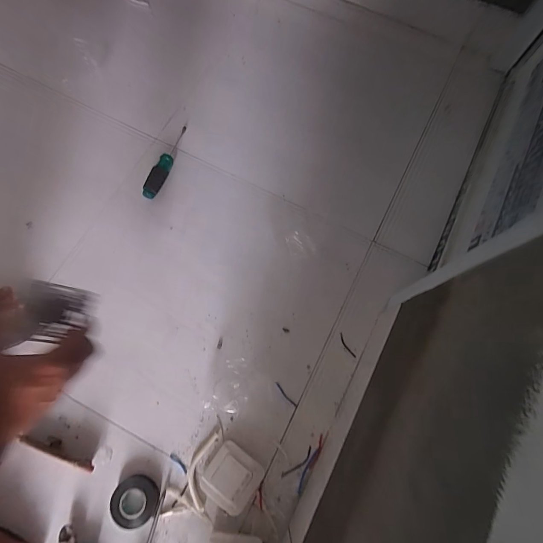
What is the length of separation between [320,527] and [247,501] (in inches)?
6.26

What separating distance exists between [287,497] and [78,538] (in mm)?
316

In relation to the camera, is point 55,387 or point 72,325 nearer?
point 55,387

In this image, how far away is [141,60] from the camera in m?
0.875

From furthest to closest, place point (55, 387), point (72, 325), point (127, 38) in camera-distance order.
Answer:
point (127, 38)
point (72, 325)
point (55, 387)

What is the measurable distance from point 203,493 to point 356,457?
26.5 centimetres

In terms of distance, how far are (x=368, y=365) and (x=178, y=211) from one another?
0.449 m

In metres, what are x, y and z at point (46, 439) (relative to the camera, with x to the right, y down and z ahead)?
(-0.357, 0.267, 0.532)

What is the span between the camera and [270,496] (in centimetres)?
52.3

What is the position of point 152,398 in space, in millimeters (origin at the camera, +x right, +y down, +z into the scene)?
(-199, 212, 561)

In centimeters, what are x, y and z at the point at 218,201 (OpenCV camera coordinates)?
(-10.4, -13.8, 66.0)

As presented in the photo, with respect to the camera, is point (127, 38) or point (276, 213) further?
point (127, 38)

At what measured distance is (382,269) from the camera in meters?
0.640

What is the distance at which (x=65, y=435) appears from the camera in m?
0.539

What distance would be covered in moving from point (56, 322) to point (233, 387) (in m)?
0.286

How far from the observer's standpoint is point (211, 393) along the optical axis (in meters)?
0.562

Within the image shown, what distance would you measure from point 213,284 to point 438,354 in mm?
403

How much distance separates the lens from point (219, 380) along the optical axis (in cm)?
56.7

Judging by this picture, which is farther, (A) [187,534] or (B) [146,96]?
(B) [146,96]

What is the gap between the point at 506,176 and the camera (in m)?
0.541

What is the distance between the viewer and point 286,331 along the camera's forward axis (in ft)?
1.954

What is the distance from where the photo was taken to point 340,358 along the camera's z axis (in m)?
0.588

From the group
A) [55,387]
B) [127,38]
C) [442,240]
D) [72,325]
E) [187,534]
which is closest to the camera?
[55,387]
